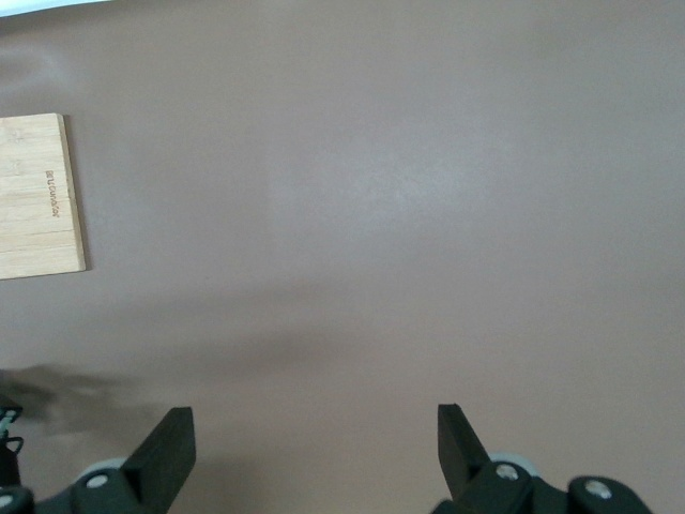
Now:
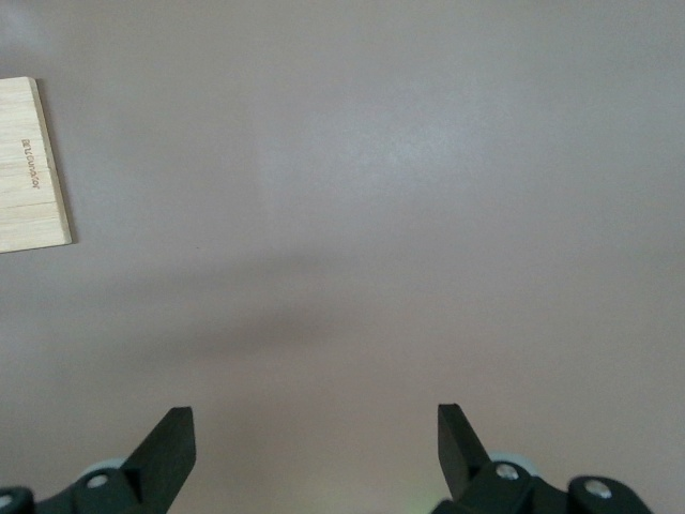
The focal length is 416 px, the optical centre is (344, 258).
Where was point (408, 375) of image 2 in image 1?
[411, 409]
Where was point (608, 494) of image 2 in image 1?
on the gripper
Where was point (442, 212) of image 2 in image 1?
[446, 248]
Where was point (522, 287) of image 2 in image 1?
[525, 324]
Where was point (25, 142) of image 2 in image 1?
[48, 174]
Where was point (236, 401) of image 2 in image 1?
[238, 431]
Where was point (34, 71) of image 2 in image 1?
[63, 107]
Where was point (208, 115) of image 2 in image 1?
[223, 151]
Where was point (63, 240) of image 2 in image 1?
[78, 267]
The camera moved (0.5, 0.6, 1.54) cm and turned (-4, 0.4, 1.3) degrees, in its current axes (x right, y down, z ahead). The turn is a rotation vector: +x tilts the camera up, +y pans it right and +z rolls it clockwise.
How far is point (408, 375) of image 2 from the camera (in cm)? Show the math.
Match in image 1: (411, 409)
Lens distortion: small
Corrected for the turn = (411, 409) rotated by (4, -0.4, -1.3) degrees = (410, 375)
Shift in x = 410 − 408 = 2 px, too small to triangulate
Depth ≈ 66.7 cm
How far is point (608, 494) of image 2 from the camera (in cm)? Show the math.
Match in image 1: it moves with the camera, so can't triangulate
Depth ≈ 9.2 cm
